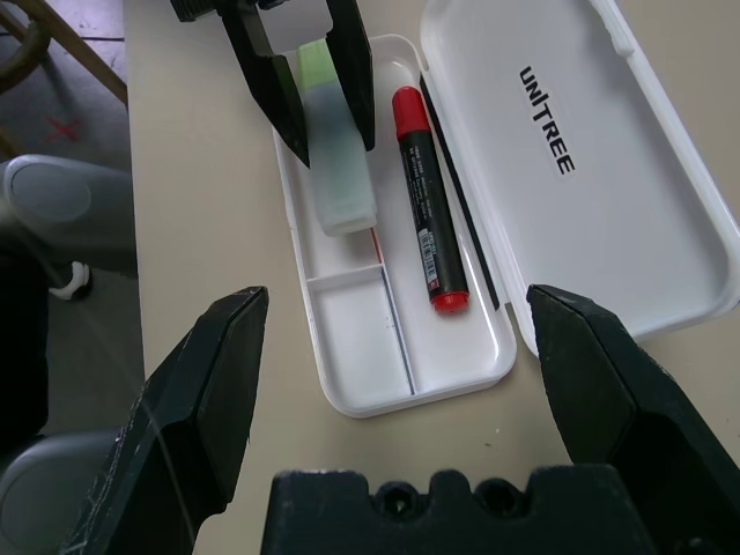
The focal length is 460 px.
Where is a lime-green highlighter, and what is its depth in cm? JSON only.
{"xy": [340, 174], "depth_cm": 20.2}
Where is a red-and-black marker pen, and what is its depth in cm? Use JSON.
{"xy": [445, 280], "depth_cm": 20.6}
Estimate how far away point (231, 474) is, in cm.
9.4
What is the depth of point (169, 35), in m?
0.278
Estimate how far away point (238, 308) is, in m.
0.106
